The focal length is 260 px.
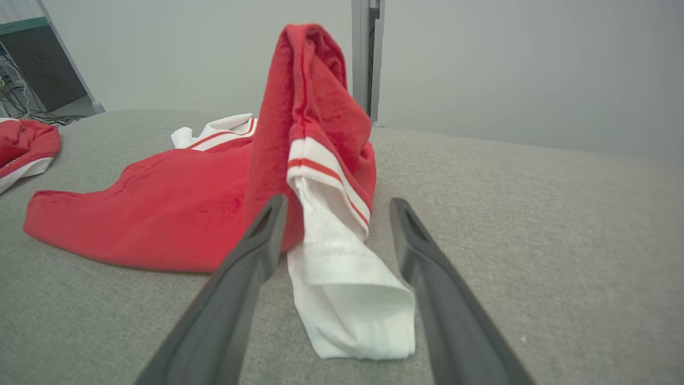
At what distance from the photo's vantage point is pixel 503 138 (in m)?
0.59

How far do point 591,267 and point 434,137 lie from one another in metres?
0.23

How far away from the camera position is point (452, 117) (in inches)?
23.61

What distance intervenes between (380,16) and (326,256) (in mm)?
575

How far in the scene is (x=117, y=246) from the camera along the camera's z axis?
189mm

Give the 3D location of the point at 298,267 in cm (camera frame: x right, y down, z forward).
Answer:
(-2.8, 5.1, 17.3)

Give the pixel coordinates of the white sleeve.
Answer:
[342, 289]

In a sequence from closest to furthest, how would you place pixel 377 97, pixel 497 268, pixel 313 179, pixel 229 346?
pixel 229 346, pixel 313 179, pixel 497 268, pixel 377 97

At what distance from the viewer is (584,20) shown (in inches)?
16.85

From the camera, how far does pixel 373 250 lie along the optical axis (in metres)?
0.19

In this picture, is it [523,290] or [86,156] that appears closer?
[523,290]

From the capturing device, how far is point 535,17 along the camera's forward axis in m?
0.45

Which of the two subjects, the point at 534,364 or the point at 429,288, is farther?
the point at 534,364

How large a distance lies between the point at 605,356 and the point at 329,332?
150mm

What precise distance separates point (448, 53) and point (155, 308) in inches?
23.97

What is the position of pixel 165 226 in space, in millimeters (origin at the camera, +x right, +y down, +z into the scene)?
(-130, 27, 192)

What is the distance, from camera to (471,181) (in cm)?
25.6

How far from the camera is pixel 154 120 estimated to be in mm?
434
